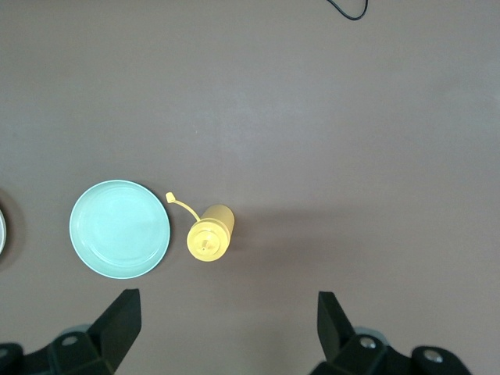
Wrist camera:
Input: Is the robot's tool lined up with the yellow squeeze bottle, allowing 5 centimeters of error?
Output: No.
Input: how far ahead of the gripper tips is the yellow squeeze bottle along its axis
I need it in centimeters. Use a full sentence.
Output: Depth-wise, along the approach, the yellow squeeze bottle lies in front of the fingers by 27.7 centimeters.
